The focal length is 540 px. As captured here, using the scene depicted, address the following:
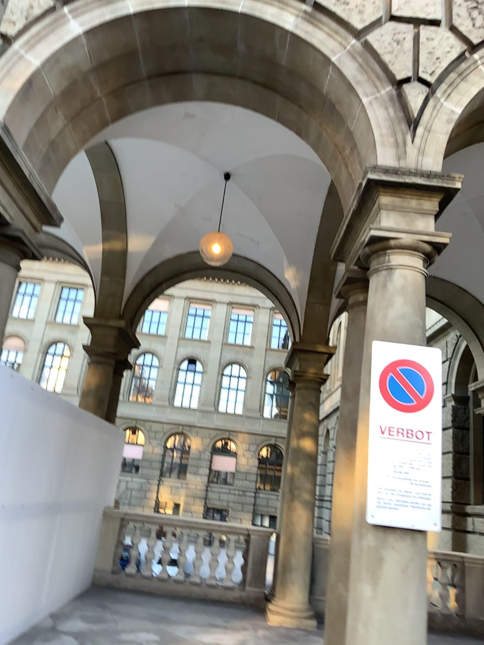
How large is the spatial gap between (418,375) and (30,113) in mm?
3247

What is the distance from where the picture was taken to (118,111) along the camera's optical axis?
485cm

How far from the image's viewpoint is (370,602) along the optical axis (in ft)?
9.09

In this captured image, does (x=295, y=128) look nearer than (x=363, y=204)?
No

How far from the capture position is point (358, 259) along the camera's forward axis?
3.88 meters

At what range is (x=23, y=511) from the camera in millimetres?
4402

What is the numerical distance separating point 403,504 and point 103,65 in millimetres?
3886

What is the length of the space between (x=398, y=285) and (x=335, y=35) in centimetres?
191

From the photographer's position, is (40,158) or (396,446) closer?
(396,446)

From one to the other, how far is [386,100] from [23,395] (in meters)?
3.52

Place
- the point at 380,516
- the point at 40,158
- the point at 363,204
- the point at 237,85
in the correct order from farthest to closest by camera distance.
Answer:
1. the point at 237,85
2. the point at 40,158
3. the point at 363,204
4. the point at 380,516

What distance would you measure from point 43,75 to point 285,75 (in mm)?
1870

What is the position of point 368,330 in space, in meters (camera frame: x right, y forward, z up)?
(0.84, 3.53, -0.09)

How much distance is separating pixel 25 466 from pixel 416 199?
12.0ft

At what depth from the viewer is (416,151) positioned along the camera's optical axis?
3.55 metres

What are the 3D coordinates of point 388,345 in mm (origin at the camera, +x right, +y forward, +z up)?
(868, 3164, -174)

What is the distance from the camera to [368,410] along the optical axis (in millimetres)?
3092

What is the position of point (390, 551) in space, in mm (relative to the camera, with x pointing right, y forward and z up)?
(777, 2783, -1226)

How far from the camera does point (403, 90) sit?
3.70 meters

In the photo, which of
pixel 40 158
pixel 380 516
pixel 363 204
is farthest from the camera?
pixel 40 158

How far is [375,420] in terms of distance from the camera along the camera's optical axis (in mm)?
3041

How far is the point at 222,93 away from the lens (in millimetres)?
4840

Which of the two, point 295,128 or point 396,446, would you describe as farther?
point 295,128
